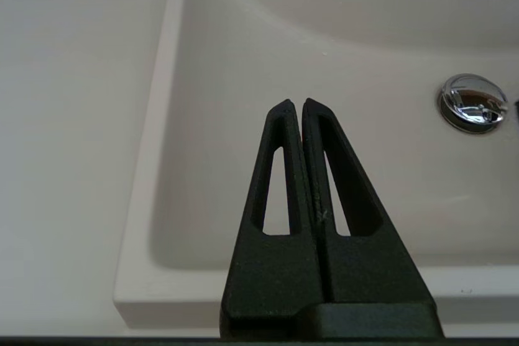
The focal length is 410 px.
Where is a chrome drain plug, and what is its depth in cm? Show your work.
Position in the image: (472, 103)
Opposite edges: (439, 93), (505, 115)
Span in the image = √((505 - 439)² + (115 - 93)²) = 70 px
Actual span ≈ 7.1 cm
Depth = focal length · actual span / span in the image = 410 · 7.1 / 70 = 41.6 cm
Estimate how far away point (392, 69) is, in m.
0.476
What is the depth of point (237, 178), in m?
0.353
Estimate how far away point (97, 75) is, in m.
0.395
